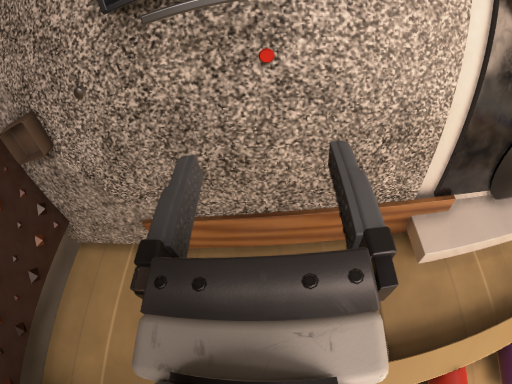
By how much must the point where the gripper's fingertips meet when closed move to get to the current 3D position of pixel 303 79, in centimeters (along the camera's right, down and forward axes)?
(6.6, -14.7, 20.4)

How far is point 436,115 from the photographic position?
353mm

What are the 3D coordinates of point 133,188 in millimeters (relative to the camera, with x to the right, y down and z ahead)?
(-280, -8, 521)

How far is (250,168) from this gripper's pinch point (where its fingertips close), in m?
0.342

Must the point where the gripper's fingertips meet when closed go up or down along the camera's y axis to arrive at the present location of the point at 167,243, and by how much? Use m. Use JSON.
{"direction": "down", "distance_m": 0.037}

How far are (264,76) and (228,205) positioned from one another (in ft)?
1.007

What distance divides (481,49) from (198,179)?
0.508 meters

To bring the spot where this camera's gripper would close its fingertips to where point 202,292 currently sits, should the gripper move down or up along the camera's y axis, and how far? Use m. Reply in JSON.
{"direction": "down", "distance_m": 0.046}

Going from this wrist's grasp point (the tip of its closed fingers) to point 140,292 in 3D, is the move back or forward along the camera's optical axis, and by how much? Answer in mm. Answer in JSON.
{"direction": "back", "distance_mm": 51}

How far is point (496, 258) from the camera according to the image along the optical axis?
1.607ft

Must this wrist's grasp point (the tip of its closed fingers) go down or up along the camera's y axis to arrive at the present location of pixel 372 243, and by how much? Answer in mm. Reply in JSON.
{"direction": "down", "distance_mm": 35}

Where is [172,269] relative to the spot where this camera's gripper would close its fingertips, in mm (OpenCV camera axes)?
(-29, 41, -58)

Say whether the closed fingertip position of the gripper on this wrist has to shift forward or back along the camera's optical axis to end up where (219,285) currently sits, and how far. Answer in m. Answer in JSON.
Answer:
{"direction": "back", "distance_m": 0.063}

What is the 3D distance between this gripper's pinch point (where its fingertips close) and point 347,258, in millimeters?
76

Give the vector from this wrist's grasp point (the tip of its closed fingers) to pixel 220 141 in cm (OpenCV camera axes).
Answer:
(-6.5, -7.1, 29.4)

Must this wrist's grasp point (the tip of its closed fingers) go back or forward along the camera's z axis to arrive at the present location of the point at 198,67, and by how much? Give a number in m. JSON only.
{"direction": "forward", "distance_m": 0.192}

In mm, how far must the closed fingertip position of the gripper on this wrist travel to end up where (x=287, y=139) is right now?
301

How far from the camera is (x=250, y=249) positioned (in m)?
0.680

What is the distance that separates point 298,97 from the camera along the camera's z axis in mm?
356

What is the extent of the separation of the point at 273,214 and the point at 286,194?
66mm
